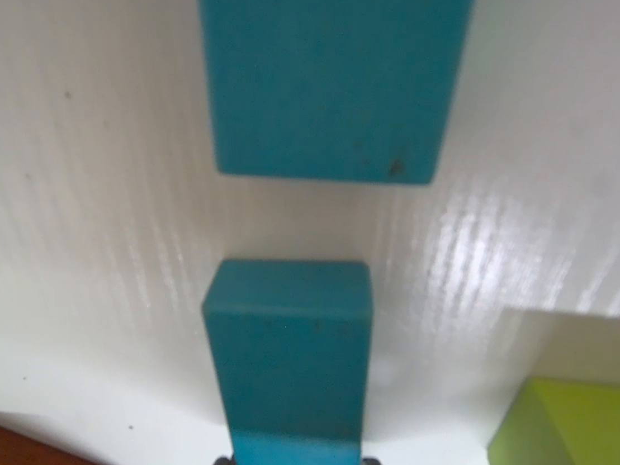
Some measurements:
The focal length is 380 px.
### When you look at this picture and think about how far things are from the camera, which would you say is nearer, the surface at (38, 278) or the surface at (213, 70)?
surface at (213, 70)

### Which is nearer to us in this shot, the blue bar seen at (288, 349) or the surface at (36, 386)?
blue bar seen at (288, 349)

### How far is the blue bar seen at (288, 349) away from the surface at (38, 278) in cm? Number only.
5.8

